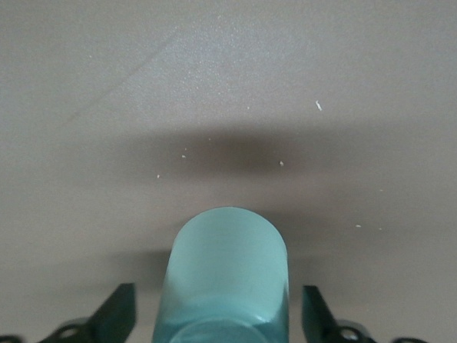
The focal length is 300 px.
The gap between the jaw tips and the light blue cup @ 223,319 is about 5 cm.
